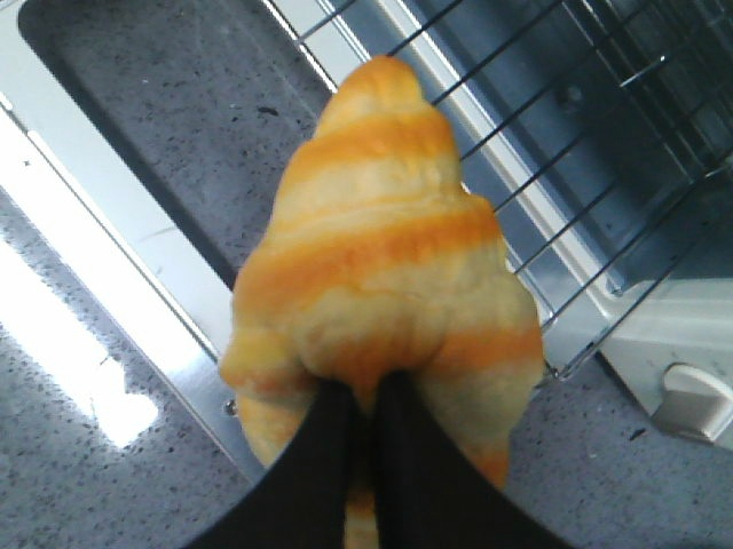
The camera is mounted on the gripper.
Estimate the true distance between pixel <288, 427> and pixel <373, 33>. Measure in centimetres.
18.5 centimetres

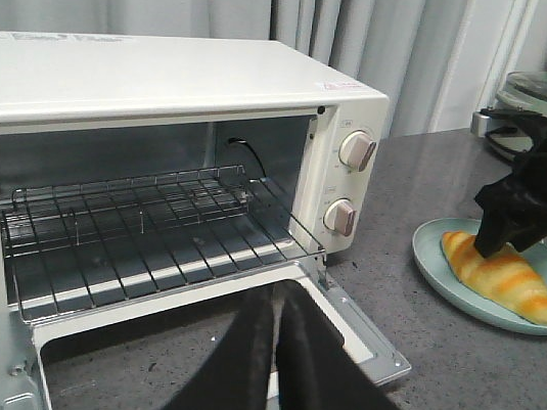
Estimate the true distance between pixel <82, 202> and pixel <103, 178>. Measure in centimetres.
4.4 centimetres

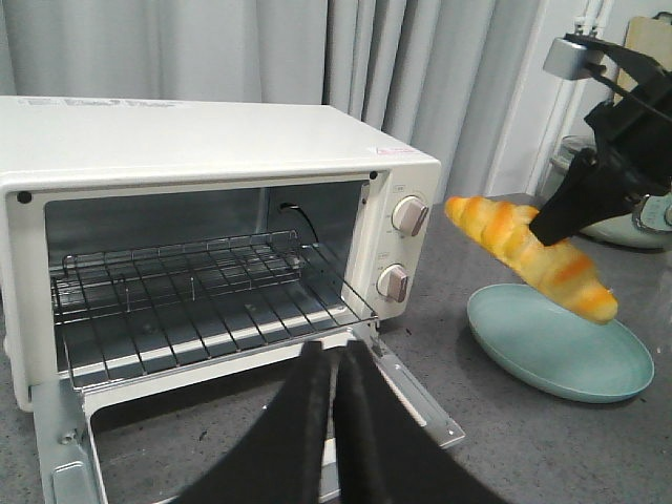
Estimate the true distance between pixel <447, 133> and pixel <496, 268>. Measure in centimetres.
29.7 centimetres

